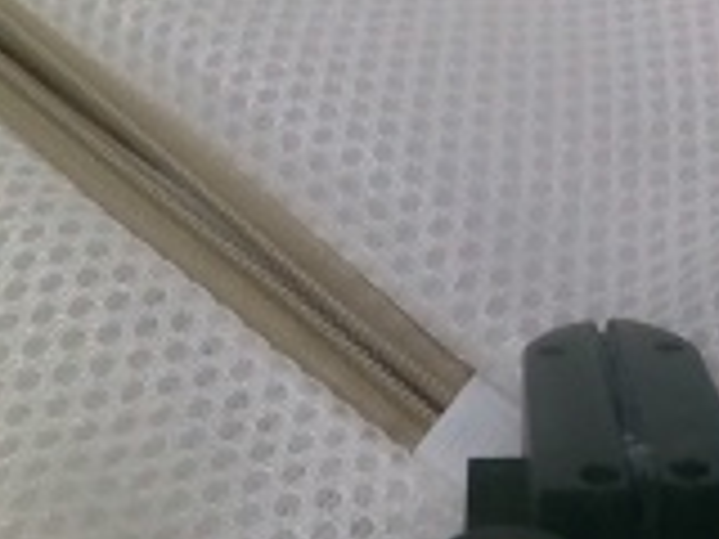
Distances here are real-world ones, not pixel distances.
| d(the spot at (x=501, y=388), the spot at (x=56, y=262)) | 0.05 m |
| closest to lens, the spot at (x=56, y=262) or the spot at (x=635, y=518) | the spot at (x=635, y=518) |
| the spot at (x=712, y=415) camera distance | 0.08 m |
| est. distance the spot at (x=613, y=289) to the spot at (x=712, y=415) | 0.03 m |
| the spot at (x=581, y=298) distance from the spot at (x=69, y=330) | 0.05 m |
